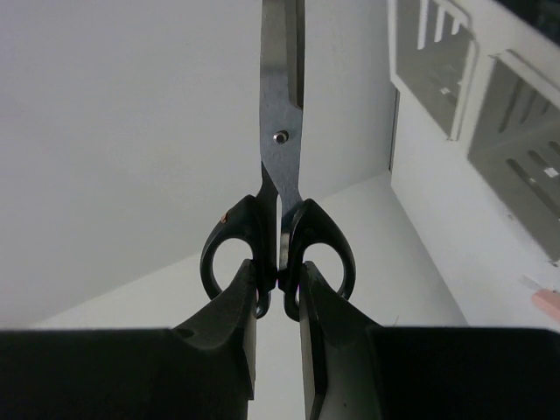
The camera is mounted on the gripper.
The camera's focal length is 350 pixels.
Question: What's the depth to the spot at (354, 210)? Answer in inches. Return JSON.
Answer: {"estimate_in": 42.1}

Question: How far off is the spot at (411, 161) from whoever took this picture? Answer in inches. Return JSON.
Answer: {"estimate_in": 28.5}

Question: I need the actual distance from the spot at (354, 210) to the spot at (406, 317), not the on-screen one. Answer in inches. Return JSON.
Answer: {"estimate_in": 13.4}

